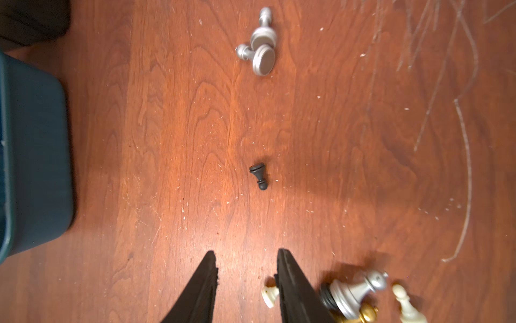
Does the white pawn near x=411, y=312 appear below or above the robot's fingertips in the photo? below
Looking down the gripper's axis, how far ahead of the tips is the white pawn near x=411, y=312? 10 millimetres
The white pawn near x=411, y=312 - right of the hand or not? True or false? true
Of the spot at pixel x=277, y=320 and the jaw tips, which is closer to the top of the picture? the jaw tips
